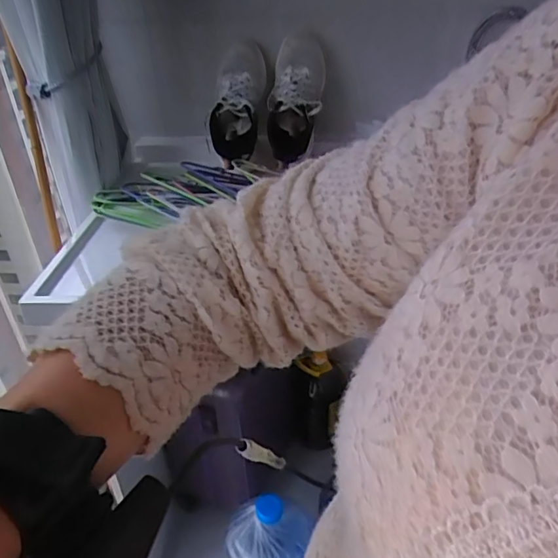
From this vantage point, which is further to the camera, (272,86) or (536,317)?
(272,86)

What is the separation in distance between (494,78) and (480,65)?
3.6 centimetres

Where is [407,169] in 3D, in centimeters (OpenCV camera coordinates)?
(6.0, -5.1, 23.6)

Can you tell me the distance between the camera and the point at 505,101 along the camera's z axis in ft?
0.676

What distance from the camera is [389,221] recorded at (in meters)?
0.245

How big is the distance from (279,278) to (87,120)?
0.879 meters

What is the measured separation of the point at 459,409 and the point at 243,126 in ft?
3.493

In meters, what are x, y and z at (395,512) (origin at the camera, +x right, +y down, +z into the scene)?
(0.039, 0.078, 0.170)

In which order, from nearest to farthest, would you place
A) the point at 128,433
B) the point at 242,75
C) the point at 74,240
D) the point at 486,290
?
the point at 486,290, the point at 128,433, the point at 74,240, the point at 242,75

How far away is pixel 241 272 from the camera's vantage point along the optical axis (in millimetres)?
275

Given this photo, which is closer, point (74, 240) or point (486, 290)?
point (486, 290)

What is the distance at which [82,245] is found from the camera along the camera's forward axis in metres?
1.007

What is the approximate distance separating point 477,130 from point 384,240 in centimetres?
6.3

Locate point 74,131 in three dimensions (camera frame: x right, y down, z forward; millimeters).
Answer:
(-404, -291, 1007)

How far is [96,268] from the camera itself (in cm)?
107.2

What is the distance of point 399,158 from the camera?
240 mm

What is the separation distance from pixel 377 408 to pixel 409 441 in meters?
0.019

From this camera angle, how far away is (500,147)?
0.206 m

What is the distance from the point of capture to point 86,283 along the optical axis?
1.088 m

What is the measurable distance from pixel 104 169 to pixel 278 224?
3.389ft

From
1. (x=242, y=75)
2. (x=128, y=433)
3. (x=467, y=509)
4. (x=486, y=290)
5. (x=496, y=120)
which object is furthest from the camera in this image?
(x=242, y=75)

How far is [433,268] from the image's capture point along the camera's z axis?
0.669ft

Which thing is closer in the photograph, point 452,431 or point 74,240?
point 452,431
